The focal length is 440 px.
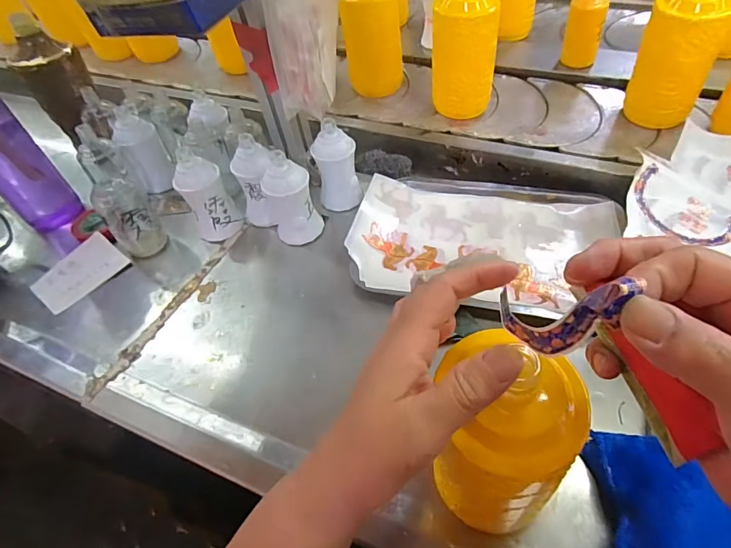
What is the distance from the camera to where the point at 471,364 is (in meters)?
0.20

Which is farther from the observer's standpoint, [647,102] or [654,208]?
[647,102]

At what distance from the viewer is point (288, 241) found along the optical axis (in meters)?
0.57

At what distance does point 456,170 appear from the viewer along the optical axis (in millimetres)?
632

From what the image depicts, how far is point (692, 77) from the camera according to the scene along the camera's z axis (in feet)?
1.70

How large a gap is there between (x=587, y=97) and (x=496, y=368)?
61.7 centimetres

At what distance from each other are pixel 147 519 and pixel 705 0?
89.2 cm

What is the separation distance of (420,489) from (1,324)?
552 millimetres

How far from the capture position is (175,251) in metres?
0.62

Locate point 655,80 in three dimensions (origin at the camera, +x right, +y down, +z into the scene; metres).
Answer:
(0.380, -0.254, 0.543)

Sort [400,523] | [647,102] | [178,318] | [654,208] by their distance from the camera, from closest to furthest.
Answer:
1. [400,523]
2. [654,208]
3. [178,318]
4. [647,102]

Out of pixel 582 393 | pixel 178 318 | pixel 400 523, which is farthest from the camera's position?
pixel 178 318

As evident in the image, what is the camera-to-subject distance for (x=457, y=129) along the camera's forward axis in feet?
2.06

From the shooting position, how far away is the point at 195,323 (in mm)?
508

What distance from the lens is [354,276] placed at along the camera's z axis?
49.7cm

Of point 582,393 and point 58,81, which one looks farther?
point 58,81

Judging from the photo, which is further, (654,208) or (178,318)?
(178,318)

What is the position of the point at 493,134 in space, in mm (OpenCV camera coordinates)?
(183, -199, 609)

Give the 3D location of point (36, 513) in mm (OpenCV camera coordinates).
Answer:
(-386, 281, 558)

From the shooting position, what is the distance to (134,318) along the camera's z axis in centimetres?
56.6

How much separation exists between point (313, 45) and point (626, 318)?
0.41m

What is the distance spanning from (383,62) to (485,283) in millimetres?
561

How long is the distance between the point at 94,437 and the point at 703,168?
94.1 cm
